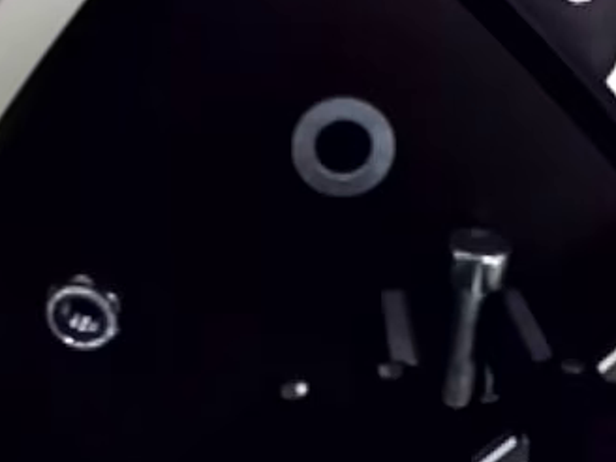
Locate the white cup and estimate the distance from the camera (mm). I don't see the white cup anywhere in the frame.
